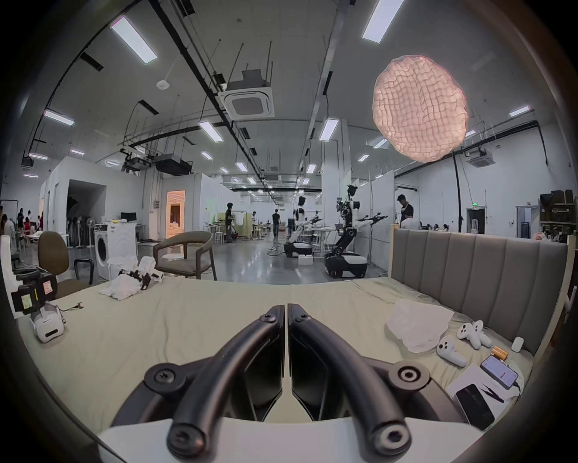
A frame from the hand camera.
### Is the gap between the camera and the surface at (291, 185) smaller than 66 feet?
Yes.

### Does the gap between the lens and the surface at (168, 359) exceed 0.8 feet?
Yes.

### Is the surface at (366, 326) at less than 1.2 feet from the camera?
No.

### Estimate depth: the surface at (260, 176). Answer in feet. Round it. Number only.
27

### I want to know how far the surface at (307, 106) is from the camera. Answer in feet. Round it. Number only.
16

